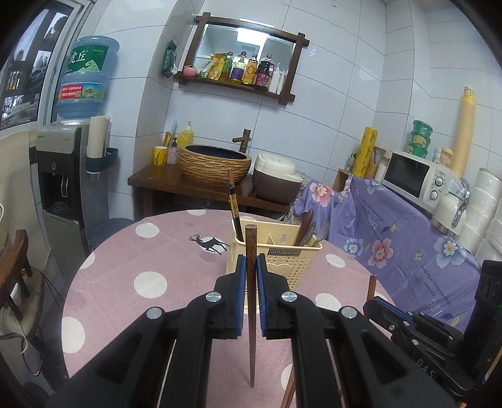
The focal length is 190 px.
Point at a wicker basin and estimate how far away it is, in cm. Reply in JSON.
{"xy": [203, 163], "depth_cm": 81.5}
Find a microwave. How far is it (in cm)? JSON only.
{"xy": [408, 180], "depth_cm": 78.2}
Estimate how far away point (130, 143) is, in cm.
74.8
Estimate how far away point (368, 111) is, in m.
1.155
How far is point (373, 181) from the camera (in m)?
0.978
